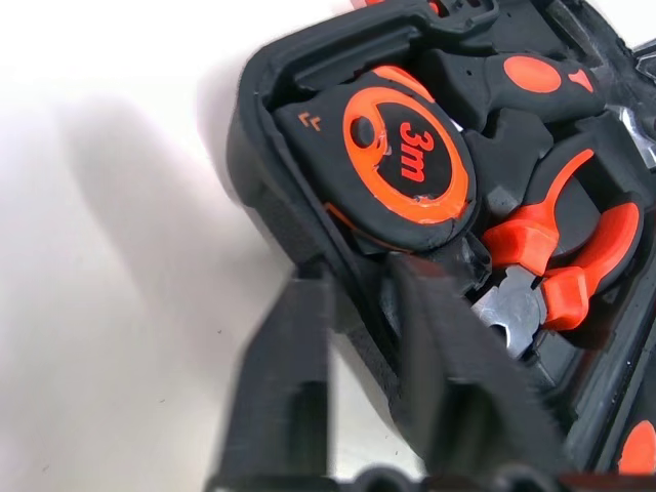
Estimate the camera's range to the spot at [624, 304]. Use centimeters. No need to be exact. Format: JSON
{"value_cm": 14}

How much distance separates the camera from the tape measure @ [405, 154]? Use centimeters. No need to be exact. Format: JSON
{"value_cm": 11}

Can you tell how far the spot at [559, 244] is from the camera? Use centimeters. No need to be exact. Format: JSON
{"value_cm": 14}

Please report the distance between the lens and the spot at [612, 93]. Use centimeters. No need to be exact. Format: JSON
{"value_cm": 19}

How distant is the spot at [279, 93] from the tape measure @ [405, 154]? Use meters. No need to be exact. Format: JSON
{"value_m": 0.04}

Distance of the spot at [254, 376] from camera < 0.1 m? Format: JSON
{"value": true}

